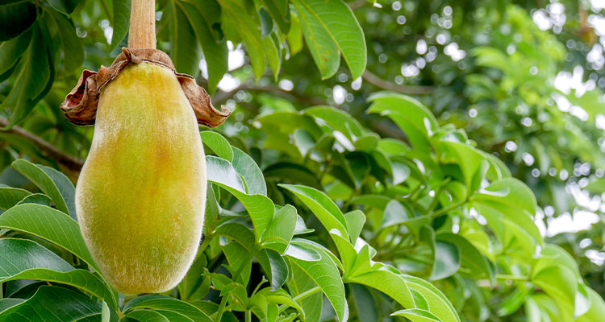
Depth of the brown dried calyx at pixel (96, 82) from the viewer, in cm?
about 69.7 cm

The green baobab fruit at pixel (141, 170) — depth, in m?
about 0.644 m

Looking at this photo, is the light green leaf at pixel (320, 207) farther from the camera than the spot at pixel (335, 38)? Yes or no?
no

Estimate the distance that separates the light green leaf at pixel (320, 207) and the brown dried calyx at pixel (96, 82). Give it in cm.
about 25.1 cm

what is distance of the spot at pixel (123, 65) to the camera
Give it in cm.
about 68.7 cm

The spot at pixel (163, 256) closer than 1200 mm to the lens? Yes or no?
yes

